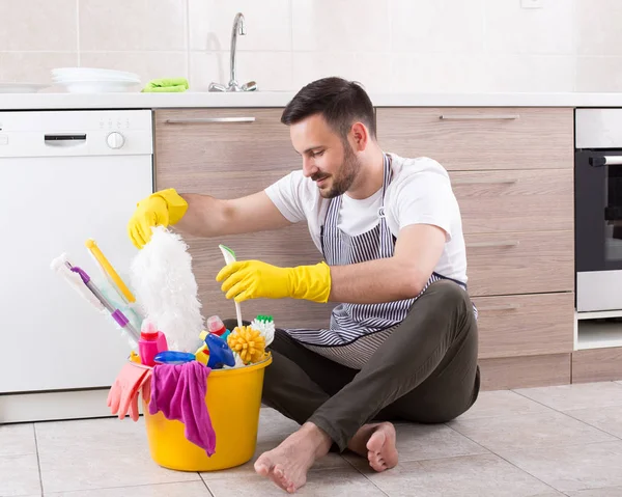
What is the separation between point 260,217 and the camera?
2.37 metres

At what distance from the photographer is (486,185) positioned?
2.59 meters

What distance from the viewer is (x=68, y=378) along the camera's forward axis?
2375mm

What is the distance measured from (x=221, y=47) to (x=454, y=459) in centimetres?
167

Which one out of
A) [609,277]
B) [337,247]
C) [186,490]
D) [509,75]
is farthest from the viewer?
[509,75]

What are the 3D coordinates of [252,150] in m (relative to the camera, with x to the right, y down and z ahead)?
(-0.16, -0.27, 2.45)

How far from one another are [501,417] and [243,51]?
1.51m

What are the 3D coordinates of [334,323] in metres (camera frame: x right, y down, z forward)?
(0.06, 0.20, 2.35)

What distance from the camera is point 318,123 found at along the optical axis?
205 cm

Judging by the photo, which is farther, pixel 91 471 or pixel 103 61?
pixel 103 61

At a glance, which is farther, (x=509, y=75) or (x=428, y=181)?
(x=509, y=75)

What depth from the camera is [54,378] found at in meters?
2.37

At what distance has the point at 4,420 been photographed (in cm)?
236

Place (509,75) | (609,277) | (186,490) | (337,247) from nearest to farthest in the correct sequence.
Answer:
(186,490)
(337,247)
(609,277)
(509,75)

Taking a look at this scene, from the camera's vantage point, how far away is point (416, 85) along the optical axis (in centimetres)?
319

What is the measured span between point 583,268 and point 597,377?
0.36 meters

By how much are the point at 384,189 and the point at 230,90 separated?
0.91 m

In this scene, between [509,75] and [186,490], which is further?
[509,75]

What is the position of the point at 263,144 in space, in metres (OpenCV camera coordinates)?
(-0.13, -0.29, 2.45)

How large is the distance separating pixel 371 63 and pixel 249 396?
162 centimetres

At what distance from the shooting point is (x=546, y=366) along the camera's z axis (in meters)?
2.72

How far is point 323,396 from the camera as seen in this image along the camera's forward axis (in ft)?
6.88

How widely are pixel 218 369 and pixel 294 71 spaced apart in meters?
1.53
